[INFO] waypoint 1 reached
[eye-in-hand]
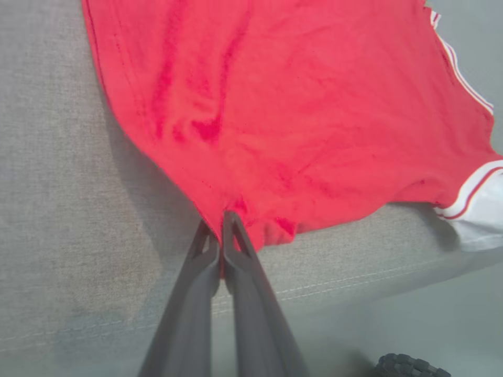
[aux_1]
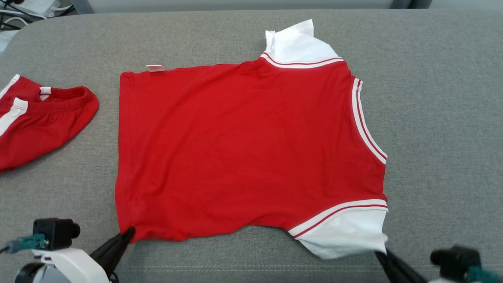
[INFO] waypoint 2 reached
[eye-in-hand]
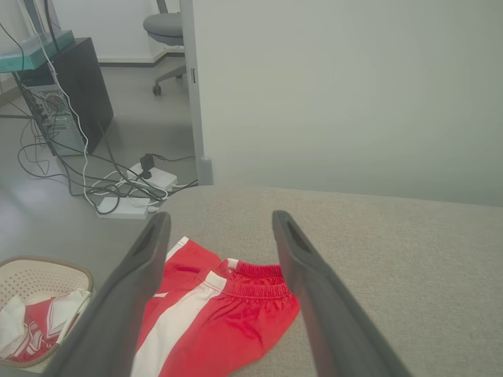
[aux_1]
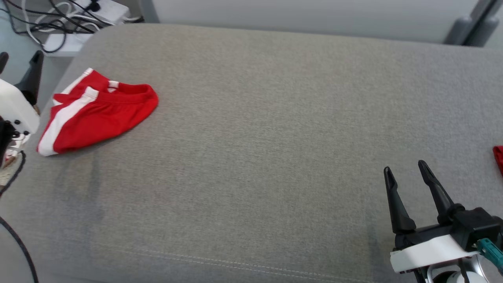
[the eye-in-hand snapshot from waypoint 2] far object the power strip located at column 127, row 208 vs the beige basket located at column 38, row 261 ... The power strip.
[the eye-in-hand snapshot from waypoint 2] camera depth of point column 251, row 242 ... 39.8 cm.
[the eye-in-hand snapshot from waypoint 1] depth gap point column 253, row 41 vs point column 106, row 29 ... 5.3 cm.
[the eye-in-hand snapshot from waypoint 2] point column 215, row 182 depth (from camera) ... 89.0 cm.
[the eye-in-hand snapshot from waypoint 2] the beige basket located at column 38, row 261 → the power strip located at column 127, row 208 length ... 38.8 cm.
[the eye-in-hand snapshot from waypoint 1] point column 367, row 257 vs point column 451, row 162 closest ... Point column 367, row 257.
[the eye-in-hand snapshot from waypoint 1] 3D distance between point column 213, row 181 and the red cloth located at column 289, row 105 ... 9.8 cm.
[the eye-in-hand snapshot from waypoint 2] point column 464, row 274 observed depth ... 35.8 cm.
